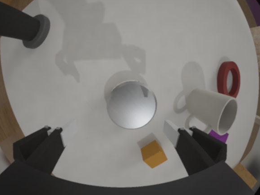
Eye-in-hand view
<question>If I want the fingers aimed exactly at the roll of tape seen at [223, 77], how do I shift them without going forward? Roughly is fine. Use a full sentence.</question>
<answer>Before approaching the roll of tape, the arm must first move 25 centimetres to the right and 7 centimetres up.</answer>
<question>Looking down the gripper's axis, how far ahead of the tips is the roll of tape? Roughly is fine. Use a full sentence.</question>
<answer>Along the gripper's pointing direction, the roll of tape lies ahead of the fingertips by 6 centimetres.</answer>
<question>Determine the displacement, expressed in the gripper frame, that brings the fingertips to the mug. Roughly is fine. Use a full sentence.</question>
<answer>The move that takes the tool tip to the mug, in its own frame, is 15 centimetres to the right, 1 centimetre up and 1 centimetre forward.</answer>
